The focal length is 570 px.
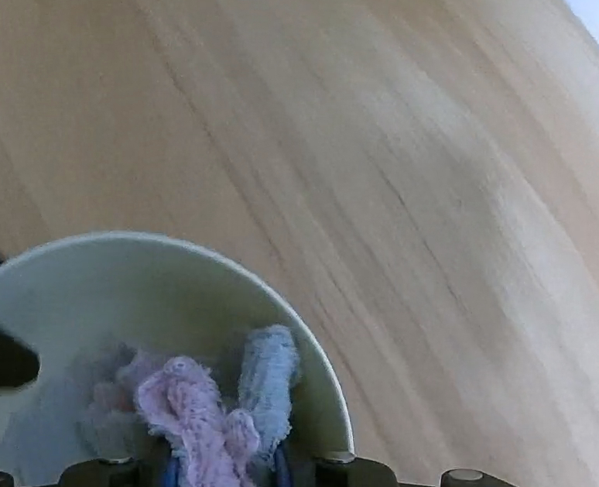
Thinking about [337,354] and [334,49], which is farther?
[334,49]

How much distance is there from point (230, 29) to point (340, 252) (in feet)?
0.414

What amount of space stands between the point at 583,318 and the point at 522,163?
8.3 centimetres

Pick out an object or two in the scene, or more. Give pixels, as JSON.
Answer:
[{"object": "bowl", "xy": [113, 300]}]

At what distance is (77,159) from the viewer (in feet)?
0.789

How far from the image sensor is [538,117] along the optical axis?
0.989ft

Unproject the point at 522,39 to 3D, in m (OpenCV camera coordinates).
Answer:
(0.136, -0.124, 0.321)

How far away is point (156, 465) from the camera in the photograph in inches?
3.93

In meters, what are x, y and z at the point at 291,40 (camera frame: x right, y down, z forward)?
(-0.002, -0.102, 0.284)

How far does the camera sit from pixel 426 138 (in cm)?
27.9

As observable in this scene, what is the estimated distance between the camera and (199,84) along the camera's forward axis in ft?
0.869

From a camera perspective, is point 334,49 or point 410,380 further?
point 334,49

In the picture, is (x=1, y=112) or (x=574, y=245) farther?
(x=574, y=245)

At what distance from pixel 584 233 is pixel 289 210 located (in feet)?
0.516

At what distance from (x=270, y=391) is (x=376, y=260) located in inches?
5.37

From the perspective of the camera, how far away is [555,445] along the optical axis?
241 mm

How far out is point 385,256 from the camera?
253 mm

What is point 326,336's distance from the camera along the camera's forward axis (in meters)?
0.236
